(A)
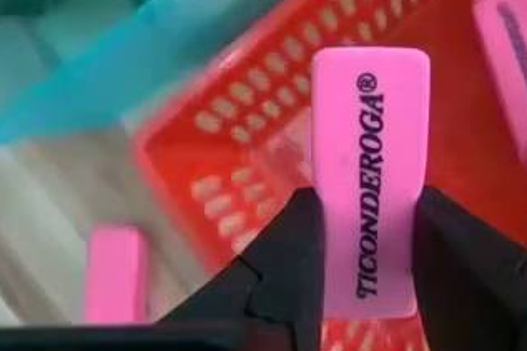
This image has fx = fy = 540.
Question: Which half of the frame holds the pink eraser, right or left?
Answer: right

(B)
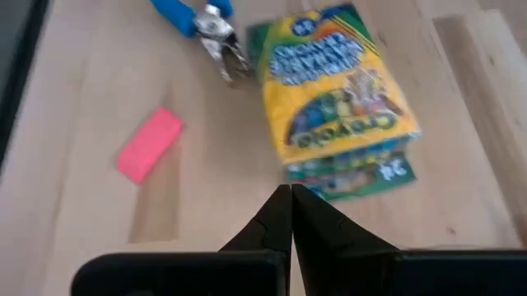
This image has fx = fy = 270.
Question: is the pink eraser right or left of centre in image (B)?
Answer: left

